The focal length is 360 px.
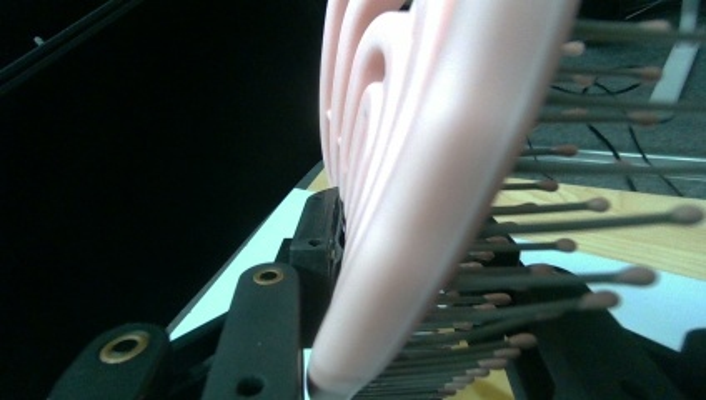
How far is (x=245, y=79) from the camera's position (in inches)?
42.67

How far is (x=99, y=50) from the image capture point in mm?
818

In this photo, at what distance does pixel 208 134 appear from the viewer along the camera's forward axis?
1034 mm

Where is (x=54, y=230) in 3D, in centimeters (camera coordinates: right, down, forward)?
(-67.5, 7.1, 81.2)

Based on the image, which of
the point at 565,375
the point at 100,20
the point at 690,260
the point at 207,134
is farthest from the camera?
the point at 207,134

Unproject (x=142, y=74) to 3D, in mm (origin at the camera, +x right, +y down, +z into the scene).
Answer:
(-516, -307, 883)

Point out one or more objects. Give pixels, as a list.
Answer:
- hairbrush (417, 167)

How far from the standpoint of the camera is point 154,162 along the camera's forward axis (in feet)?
3.079

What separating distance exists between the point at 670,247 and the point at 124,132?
1029 mm

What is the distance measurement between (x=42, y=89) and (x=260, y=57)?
0.547m

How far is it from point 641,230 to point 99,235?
3.413 ft

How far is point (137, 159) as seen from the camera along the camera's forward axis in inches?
35.82

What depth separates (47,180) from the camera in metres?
0.792

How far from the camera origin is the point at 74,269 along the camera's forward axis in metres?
0.850

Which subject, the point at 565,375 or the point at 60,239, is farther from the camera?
the point at 60,239

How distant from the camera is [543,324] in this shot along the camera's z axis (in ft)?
0.199

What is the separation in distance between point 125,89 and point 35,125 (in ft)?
0.642

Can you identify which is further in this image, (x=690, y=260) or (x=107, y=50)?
(x=107, y=50)
